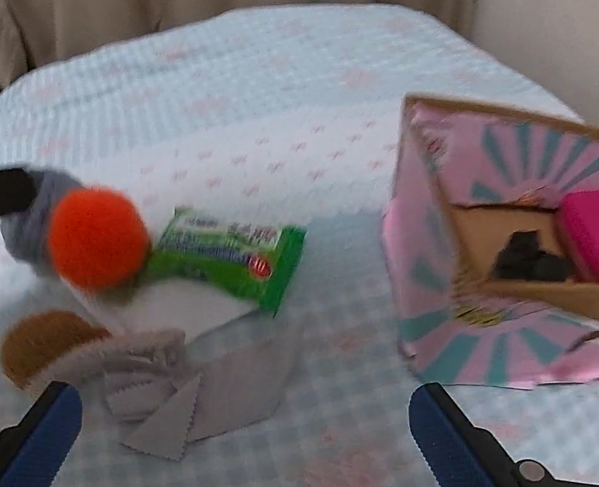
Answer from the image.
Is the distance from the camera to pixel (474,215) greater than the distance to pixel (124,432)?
Yes
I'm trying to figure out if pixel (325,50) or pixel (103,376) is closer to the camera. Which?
pixel (103,376)
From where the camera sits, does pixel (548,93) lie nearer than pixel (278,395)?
No
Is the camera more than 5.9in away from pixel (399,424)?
Yes
